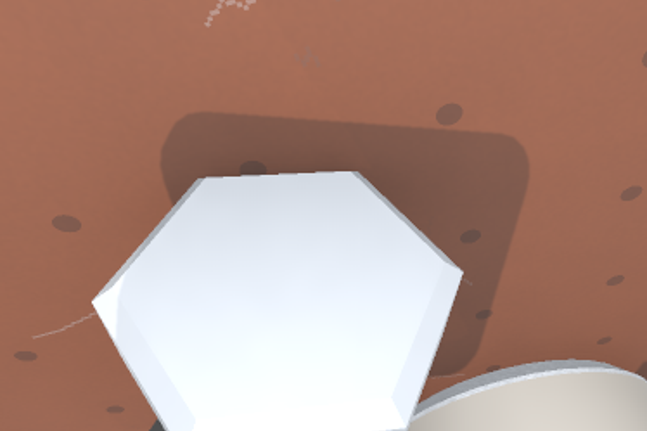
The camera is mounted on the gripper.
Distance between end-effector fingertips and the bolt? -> 51 mm
